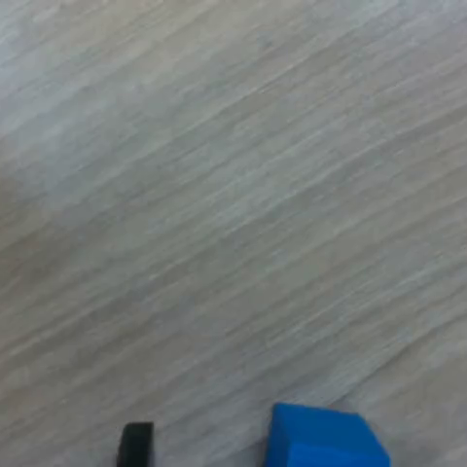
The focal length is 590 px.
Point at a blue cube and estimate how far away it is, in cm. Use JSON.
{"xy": [309, 437], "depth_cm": 15.4}
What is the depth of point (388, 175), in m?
0.162
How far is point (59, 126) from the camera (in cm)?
15.9
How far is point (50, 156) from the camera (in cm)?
16.0
